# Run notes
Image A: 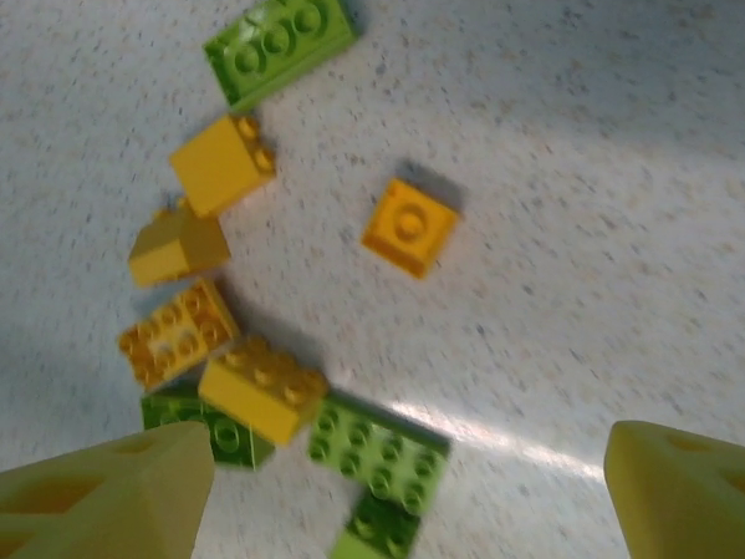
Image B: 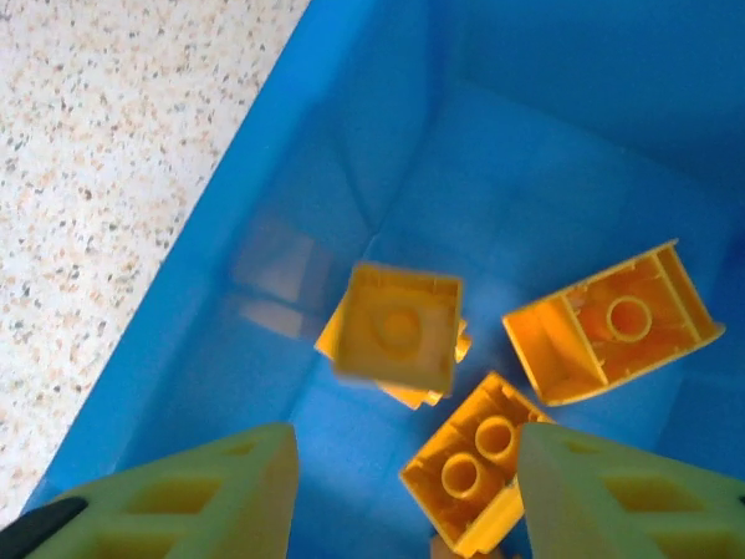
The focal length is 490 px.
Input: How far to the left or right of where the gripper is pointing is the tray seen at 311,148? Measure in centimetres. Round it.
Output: Left: 2 cm.
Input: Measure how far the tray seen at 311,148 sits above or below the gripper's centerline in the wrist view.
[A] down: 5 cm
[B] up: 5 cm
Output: B
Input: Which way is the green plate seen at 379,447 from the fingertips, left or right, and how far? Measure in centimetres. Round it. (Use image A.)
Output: Left: 1 cm.
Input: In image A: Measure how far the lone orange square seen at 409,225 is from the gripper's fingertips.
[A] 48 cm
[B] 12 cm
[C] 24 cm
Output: B
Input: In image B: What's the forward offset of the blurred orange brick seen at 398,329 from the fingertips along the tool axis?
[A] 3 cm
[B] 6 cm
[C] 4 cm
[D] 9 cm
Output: B
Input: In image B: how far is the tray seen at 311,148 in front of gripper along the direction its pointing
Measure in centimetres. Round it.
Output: 3 cm.
